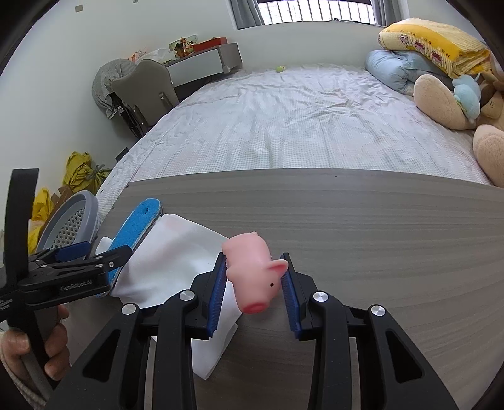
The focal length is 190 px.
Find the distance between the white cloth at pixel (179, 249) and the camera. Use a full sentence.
The distance between the lens and the white cloth at pixel (179, 249) is 16.3 cm.

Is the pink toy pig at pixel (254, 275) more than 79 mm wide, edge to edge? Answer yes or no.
no

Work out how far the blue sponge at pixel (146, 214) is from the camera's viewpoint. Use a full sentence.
The range from the camera to the blue sponge at pixel (146, 214) is 21.2 cm.

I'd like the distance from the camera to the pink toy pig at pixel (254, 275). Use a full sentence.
The distance from the camera to the pink toy pig at pixel (254, 275) is 9.8 cm.

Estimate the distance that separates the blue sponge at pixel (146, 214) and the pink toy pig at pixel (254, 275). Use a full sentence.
Measured in 3D, the distance from the blue sponge at pixel (146, 214) to the pink toy pig at pixel (254, 275) is 17.7 cm.

